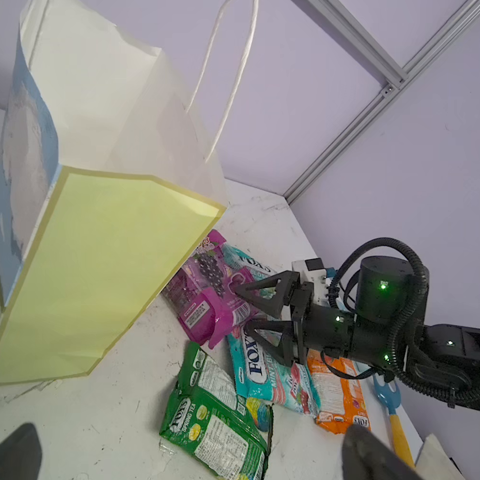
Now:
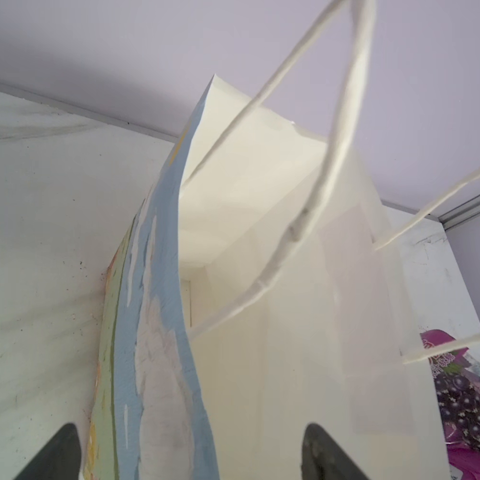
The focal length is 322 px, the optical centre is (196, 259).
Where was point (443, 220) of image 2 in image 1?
[286, 196]
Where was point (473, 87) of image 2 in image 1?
[273, 79]
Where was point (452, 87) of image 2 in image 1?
[260, 79]
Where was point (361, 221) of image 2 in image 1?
[176, 98]
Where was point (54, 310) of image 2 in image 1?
out of view
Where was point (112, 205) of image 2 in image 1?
out of view
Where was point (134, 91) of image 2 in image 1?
out of view
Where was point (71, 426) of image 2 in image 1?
on the gripper
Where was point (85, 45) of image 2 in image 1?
out of view
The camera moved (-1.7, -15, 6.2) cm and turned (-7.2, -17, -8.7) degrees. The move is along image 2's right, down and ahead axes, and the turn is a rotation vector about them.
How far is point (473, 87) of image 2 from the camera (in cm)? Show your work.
Match in image 1: (273, 79)
Lens distortion: small, but non-square pixels can throw off triangulation
Depth by eye ~ 50.1 cm
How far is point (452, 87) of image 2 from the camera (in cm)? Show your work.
Match in image 1: (260, 79)
Lens distortion: small, but non-square pixels can throw off triangulation
Depth by eye ~ 49.9 cm
